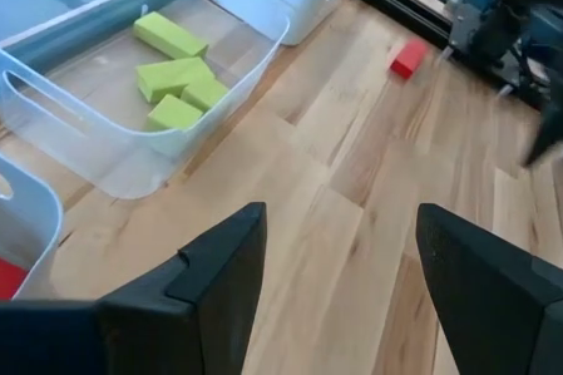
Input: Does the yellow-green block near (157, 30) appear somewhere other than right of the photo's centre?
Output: yes
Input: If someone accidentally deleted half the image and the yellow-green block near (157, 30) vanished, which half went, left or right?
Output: left
